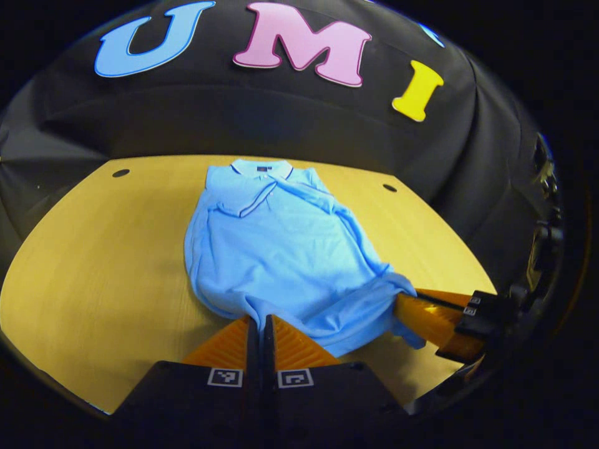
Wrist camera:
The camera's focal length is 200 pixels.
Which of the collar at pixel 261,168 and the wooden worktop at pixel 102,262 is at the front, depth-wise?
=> wooden worktop
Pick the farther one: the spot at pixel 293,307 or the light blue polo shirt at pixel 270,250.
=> light blue polo shirt at pixel 270,250
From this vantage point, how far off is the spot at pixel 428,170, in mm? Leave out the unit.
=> 756
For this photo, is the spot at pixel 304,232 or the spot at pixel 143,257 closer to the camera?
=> spot at pixel 143,257
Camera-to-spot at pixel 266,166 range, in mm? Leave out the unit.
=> 522
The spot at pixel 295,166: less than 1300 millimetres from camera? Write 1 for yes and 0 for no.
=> 1
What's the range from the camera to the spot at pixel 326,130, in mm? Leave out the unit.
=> 543
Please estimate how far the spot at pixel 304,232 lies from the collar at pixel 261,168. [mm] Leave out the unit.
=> 279
